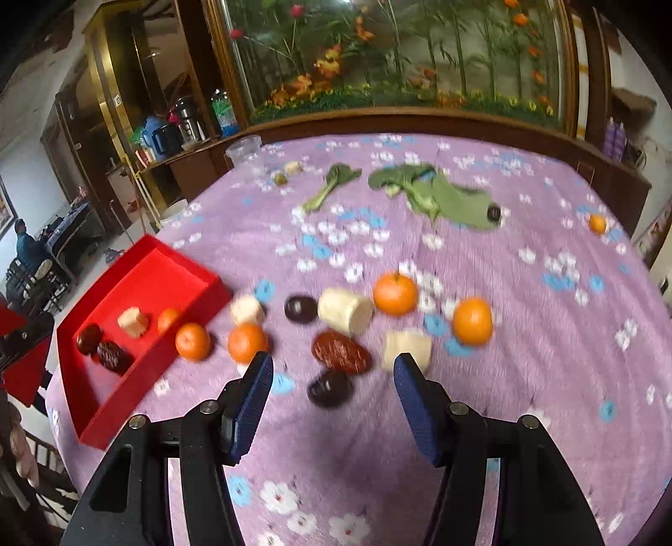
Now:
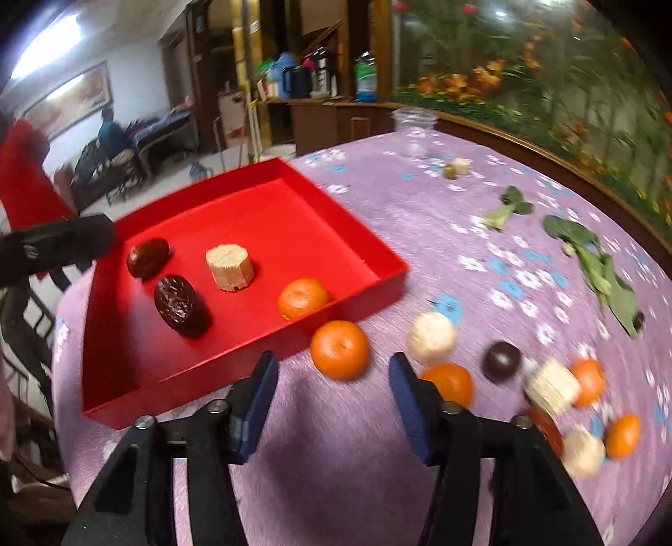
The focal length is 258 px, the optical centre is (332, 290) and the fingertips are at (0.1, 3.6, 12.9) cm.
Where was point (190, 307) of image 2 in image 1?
[117, 354]
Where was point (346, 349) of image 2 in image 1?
[190, 340]
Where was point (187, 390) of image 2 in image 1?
[129, 400]
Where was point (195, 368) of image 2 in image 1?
[123, 382]
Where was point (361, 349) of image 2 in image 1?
[201, 337]
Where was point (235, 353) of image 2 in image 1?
[141, 367]
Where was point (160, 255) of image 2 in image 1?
[95, 336]
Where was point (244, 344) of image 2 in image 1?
[141, 358]
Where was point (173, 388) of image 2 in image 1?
[120, 402]
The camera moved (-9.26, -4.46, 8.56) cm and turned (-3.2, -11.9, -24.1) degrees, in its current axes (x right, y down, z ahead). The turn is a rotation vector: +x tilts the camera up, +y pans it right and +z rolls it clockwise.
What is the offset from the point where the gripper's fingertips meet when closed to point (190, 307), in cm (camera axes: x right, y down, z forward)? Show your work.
Match in image 1: (117, 354)
Lens distortion: too large to triangulate
Estimated depth ≈ 15.6 cm
Right of the camera ≈ -9.6 cm
Down from the camera ≈ 1.2 cm
Offset = (right, down, depth) − fingertips = (-9.6, 1.2, 15.6) − (0.1, 3.6, 12.9) = (-9.7, -2.4, 2.7) cm
Between the fingers? no
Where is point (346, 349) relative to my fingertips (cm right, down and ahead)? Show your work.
Match in image 1: (190, 340)
Lens distortion: too large to triangulate
Estimated depth ≈ 13.4 cm
Right of the camera = (x − centre x) × depth ÷ focal length = (346 − 332) × 13.4 ÷ 258 = 0.7 cm
Down from the camera = (y − centre y) × depth ÷ focal length = (349 − 290) × 13.4 ÷ 258 = 3.1 cm
Offset = (right, down, depth) − fingertips = (0.7, 3.1, 13.4) − (0.1, 3.6, 12.9) = (0.6, -0.5, 0.5) cm
Between the fingers? maybe
